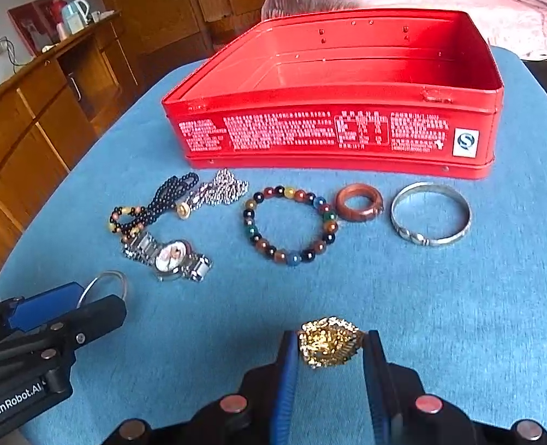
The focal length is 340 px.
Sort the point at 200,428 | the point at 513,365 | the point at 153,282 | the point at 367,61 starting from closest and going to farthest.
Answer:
the point at 200,428 → the point at 513,365 → the point at 153,282 → the point at 367,61

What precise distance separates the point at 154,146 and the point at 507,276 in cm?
34.7

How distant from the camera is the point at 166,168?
307mm

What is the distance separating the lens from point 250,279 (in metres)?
0.191

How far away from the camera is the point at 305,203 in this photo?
8.61 inches

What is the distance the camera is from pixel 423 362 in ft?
0.426

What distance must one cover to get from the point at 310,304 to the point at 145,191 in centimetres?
19.9

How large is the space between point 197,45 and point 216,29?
9.87 inches

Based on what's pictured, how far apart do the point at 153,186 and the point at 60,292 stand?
13.8 cm

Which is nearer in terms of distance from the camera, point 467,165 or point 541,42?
point 467,165

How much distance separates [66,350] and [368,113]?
204mm

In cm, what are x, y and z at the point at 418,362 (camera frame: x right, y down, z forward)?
(6.4, 6.2, 13.0)

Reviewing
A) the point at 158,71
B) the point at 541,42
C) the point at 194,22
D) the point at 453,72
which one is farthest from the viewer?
the point at 194,22

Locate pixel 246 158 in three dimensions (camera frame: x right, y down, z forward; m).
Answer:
(-0.022, -0.049, 0.258)

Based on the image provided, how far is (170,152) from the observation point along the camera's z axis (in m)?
0.328

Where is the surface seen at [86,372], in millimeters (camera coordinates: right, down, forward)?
(-128, 91, 180)

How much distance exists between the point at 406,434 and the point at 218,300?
5.62 inches

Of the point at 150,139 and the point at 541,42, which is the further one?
the point at 541,42

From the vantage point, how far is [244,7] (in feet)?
9.432

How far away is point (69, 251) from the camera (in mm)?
274

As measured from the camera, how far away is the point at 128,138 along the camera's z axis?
15.70 inches

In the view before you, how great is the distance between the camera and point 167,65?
9.108ft

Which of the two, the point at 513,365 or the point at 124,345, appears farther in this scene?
the point at 124,345
